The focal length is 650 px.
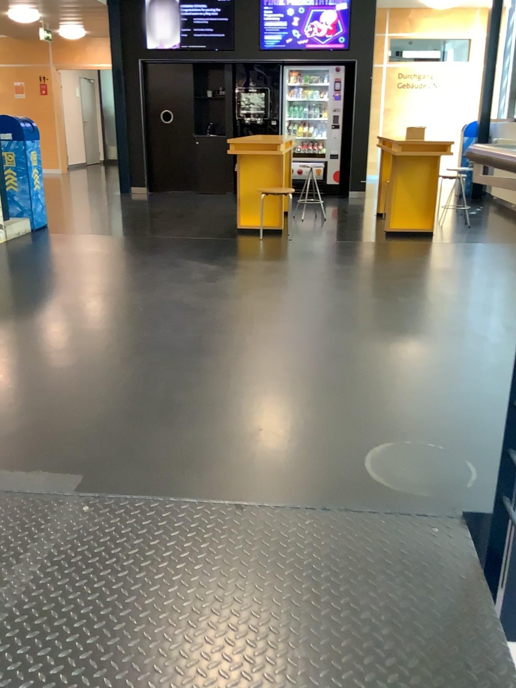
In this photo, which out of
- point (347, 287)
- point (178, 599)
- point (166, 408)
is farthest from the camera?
point (347, 287)

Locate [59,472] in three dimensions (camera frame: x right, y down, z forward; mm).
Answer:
(-620, 402, 2036)

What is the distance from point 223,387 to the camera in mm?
2687

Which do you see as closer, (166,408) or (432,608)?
(432,608)

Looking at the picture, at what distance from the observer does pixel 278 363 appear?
296 centimetres

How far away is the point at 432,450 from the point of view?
218cm

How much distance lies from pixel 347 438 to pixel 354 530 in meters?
0.54

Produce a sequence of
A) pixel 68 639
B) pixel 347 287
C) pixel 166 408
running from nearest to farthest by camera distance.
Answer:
pixel 68 639
pixel 166 408
pixel 347 287

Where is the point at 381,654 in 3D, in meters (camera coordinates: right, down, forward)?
(0.25, 0.64, 1.34)

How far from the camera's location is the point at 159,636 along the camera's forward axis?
139 centimetres

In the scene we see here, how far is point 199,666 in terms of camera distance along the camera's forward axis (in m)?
1.31

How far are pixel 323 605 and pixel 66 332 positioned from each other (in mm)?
2308

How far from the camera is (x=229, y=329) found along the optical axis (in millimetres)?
3418

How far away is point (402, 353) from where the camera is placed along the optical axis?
3.07 m

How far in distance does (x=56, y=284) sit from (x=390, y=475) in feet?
9.92

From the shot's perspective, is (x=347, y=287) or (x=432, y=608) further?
(x=347, y=287)

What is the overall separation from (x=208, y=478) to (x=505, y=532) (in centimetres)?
87

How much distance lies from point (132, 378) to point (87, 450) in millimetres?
645

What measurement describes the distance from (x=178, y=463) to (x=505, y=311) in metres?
2.37

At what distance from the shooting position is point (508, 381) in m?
1.61

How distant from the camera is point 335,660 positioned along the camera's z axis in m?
1.32

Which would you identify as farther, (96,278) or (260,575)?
(96,278)

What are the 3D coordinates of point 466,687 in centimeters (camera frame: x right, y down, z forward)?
(40, 67, 125)
